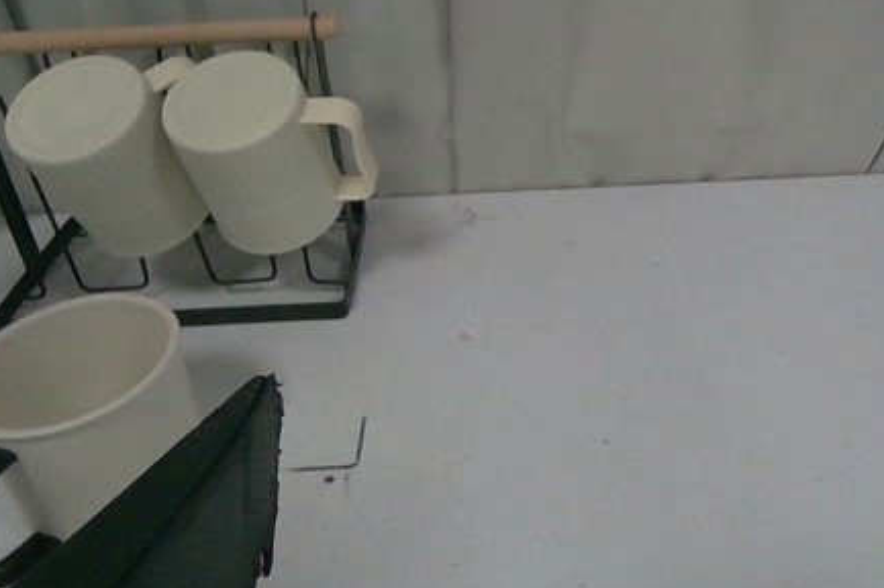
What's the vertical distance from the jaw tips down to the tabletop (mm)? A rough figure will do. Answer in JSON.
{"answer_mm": 260}

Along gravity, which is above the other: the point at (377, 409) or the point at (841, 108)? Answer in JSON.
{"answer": "point at (841, 108)"}

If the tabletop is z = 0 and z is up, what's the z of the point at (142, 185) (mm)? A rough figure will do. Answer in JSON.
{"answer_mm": 115}

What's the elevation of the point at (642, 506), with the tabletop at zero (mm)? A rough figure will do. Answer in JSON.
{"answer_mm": 0}

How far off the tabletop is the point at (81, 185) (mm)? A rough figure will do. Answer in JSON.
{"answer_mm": 123}

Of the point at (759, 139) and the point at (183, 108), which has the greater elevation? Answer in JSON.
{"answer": "point at (183, 108)"}

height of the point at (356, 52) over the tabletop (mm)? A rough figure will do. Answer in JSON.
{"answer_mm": 131}

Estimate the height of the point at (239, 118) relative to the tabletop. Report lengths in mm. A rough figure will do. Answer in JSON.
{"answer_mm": 152}

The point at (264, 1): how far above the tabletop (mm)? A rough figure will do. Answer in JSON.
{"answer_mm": 170}

